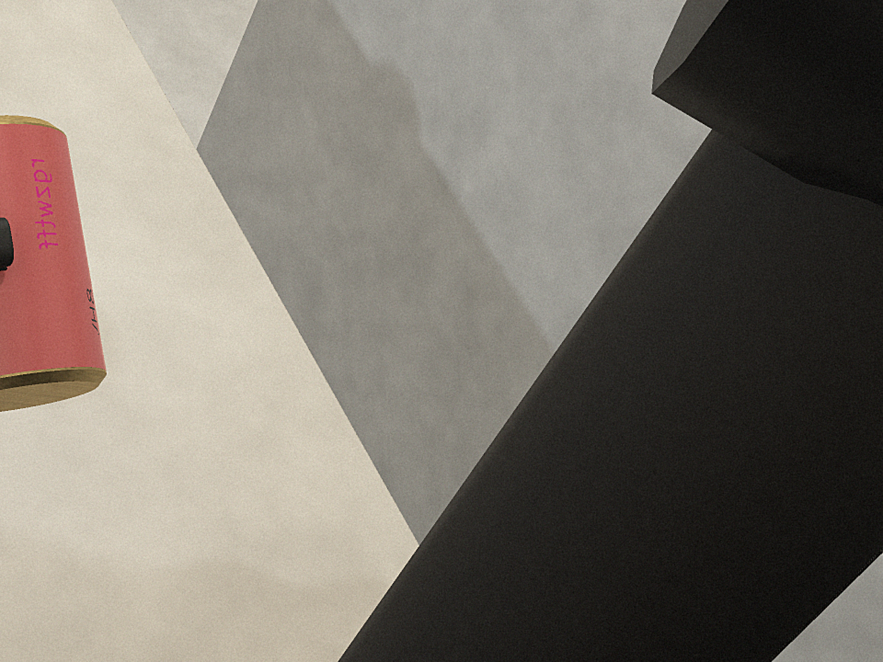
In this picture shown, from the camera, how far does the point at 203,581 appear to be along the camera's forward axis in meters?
0.851

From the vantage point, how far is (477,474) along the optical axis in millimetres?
395

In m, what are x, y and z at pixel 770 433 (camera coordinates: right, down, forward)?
(0.061, 0.019, 0.316)

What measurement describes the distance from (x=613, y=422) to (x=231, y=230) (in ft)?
2.258

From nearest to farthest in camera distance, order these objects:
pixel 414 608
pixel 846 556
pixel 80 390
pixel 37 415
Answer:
pixel 846 556 → pixel 414 608 → pixel 80 390 → pixel 37 415

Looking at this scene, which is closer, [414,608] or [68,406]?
[414,608]

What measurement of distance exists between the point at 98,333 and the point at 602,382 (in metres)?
0.399

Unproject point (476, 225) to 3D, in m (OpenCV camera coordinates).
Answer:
(0.029, -0.087, 1.409)

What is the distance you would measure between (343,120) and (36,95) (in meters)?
0.551

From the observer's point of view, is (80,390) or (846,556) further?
(80,390)

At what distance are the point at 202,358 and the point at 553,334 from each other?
0.472 meters

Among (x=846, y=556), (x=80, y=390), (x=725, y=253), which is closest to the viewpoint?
(x=725, y=253)

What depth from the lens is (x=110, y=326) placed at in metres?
0.926

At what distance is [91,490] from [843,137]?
0.646 metres

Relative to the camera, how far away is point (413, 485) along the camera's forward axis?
5.096 ft

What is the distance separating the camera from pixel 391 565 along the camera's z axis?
35.48 inches

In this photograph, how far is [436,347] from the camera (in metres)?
1.486

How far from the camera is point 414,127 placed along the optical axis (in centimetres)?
145.4

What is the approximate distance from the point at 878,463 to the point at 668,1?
914 mm

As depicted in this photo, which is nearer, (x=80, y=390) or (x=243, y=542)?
(x=80, y=390)

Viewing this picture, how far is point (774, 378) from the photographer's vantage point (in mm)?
310

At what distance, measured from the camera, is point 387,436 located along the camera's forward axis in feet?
5.160

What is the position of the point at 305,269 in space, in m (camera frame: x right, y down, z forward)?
(-0.130, -0.059, 1.635)
